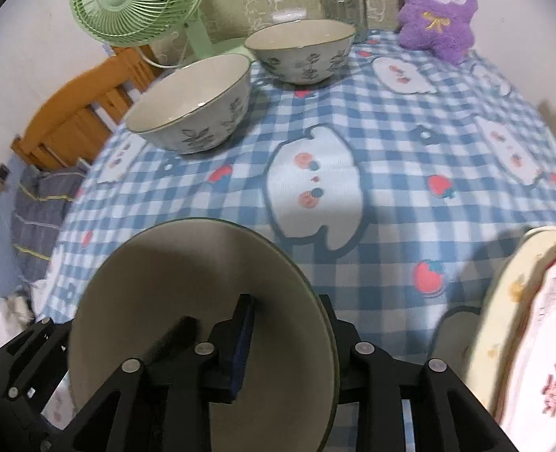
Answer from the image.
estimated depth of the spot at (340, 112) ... 219 millimeters
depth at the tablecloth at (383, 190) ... 170 millimeters
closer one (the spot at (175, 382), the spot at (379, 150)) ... The spot at (175, 382)
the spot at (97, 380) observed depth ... 80 millimeters
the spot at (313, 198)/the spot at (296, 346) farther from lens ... The spot at (313, 198)
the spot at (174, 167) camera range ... 236 millimeters
